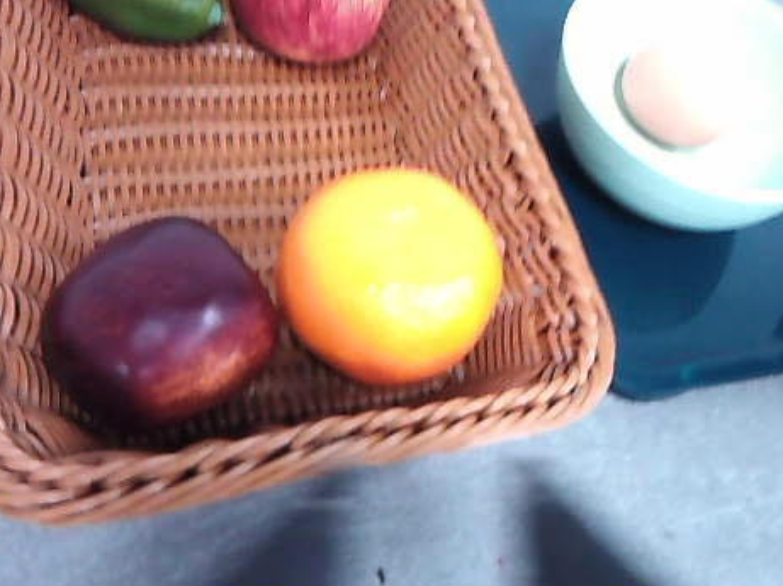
Q1. Does dragging the tray @ x=780, y=296 rightward take it away from the middle of the image?
1: no
2: yes
A1. 2

Q2. If the left and right halves of the photo were swapped, would the part of the tray @ x=780, y=296 end up in the right half?
1: no
2: yes
A2. 1

